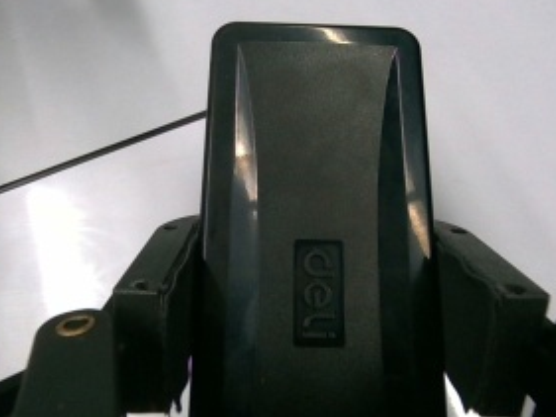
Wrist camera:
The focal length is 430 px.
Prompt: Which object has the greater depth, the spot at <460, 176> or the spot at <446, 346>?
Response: The more distant is the spot at <460, 176>.

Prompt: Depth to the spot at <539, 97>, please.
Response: 20.0 cm, roughly.

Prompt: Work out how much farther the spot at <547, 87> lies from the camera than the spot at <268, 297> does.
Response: 12.9 cm more distance.

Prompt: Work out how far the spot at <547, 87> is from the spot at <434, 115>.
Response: Straight line: 5.7 cm.

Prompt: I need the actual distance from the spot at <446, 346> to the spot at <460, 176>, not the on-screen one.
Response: Around 12.6 cm.

